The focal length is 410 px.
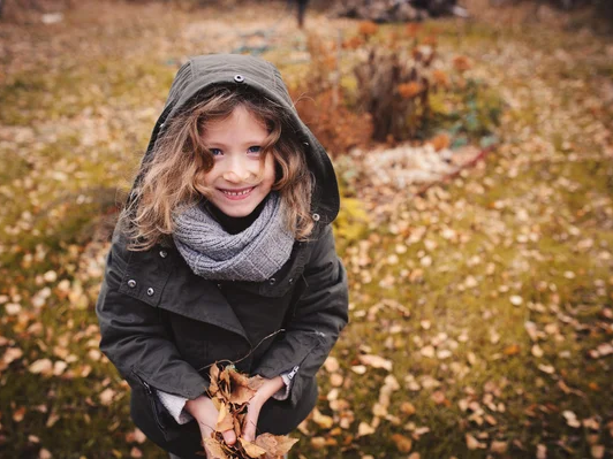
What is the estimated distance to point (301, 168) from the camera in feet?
4.82

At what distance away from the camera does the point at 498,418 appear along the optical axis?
9.25 ft

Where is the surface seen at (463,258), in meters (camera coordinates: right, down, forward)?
(1.53, 0.28, 4.02)

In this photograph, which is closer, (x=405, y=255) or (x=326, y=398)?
(x=326, y=398)

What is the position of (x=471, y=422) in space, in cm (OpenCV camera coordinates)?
(112, 131, 279)

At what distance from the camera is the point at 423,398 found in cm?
291

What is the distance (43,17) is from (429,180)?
13542 mm

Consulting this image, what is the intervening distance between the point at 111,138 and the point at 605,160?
22.3 ft

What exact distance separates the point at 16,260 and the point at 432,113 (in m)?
5.25

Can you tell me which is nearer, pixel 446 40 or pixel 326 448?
pixel 326 448

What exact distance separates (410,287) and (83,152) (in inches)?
177

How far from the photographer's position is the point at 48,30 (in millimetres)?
11129

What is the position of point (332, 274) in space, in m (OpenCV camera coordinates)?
(0.10, 0.18, 1.63)

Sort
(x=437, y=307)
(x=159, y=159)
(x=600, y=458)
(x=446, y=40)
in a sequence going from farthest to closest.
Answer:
(x=446, y=40), (x=437, y=307), (x=600, y=458), (x=159, y=159)

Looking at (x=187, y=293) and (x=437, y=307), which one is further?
(x=437, y=307)

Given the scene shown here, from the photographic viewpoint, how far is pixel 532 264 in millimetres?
4014

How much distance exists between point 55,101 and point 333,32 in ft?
24.4

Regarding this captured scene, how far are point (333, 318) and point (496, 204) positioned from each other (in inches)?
148

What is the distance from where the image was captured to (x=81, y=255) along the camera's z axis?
376 cm

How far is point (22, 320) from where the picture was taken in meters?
3.24

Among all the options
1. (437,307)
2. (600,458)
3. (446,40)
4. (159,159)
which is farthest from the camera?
(446,40)

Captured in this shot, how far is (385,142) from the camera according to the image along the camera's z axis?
18.0 feet

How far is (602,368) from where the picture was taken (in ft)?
10.2
